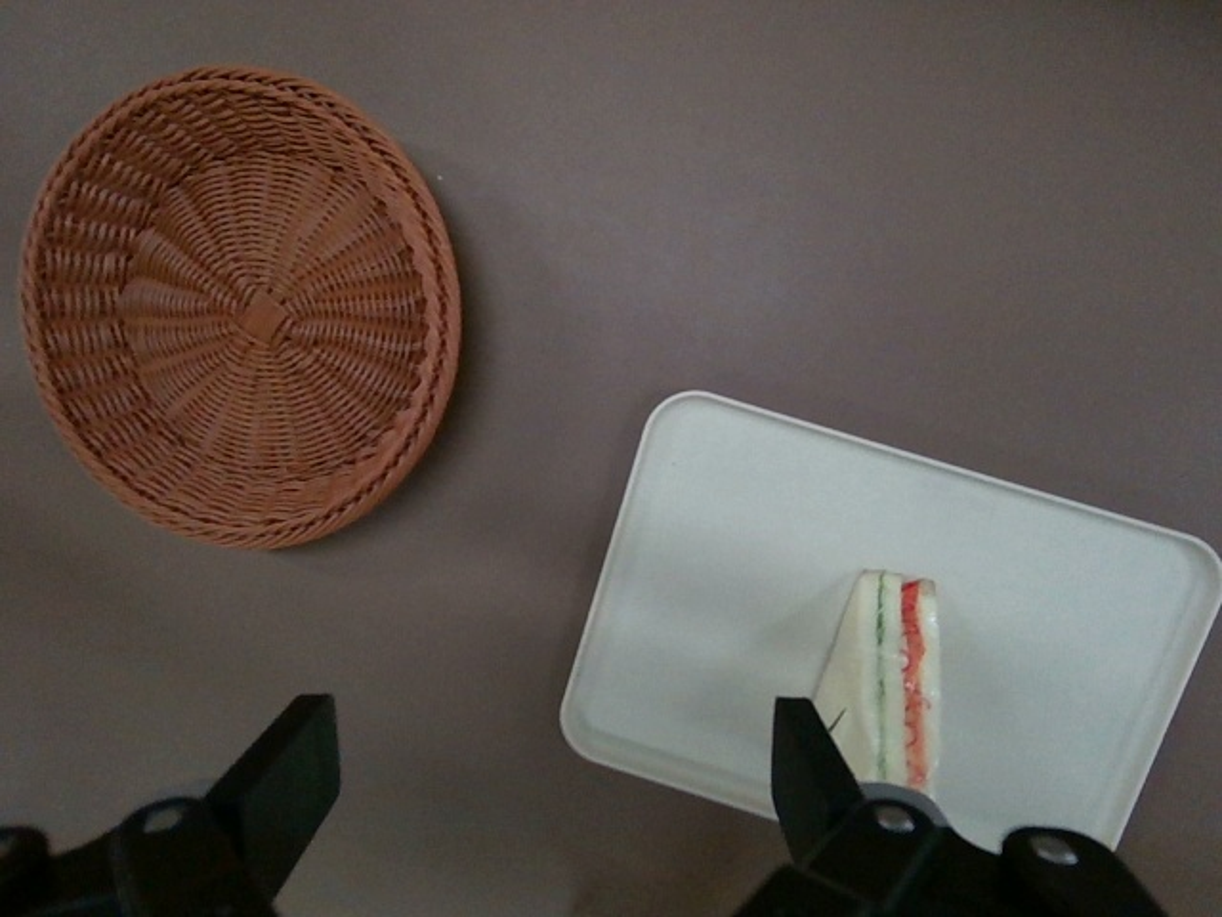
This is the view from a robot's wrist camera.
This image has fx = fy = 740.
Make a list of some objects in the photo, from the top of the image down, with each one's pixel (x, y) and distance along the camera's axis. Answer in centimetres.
- brown wicker basket: [241, 304]; 49.7 cm
- white rectangular tray: [1074, 635]; 47.8 cm
- sandwich wedge: [879, 692]; 45.9 cm

